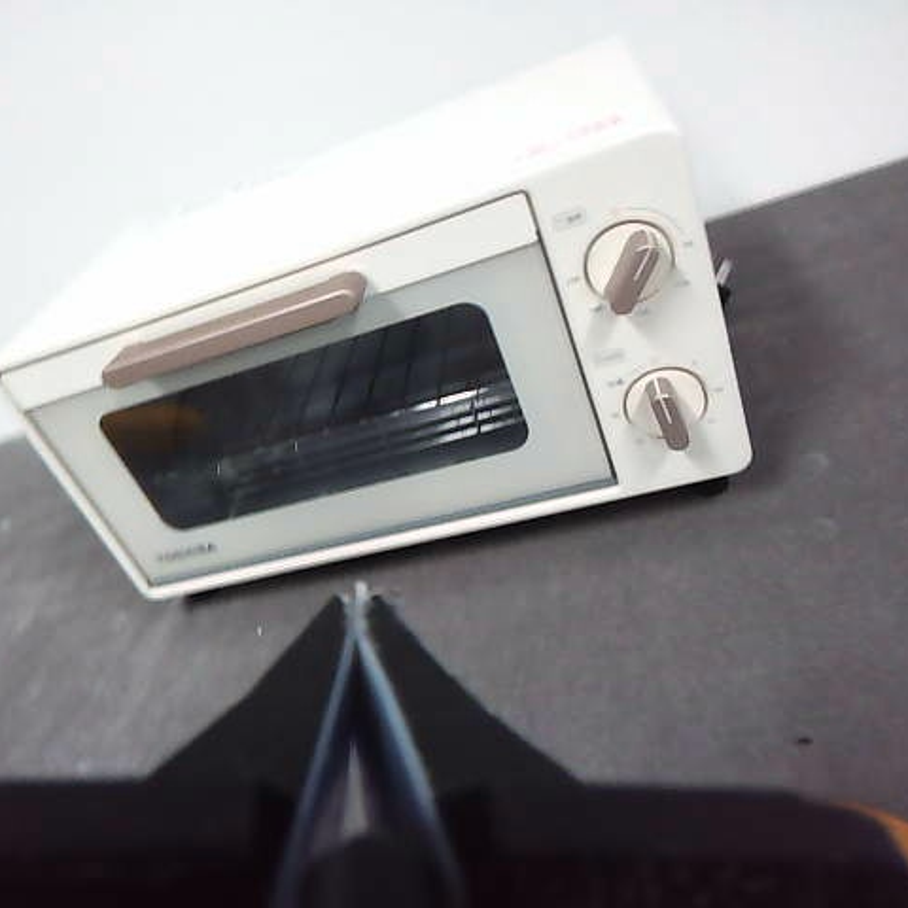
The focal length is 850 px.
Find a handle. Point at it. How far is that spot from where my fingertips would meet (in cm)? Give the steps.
Where the fingertips would meet: at (358, 615), depth ≈ 13.4 cm
Handle: at (309, 307), depth ≈ 37.4 cm
Ahead = object depth - fingertip depth = 37.4 - 13.4 = 24.0 cm
Right of the fingertips ≈ -2.2 cm
Down from the fingertips ≈ -8.9 cm
Straight-line distance = √(ahead² + right² + down²) = √(24.0² + (-2.2)² + (-8.9)²) = 25.7 cm
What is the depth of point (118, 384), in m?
0.410
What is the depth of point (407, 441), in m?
0.445
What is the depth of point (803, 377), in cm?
50.8
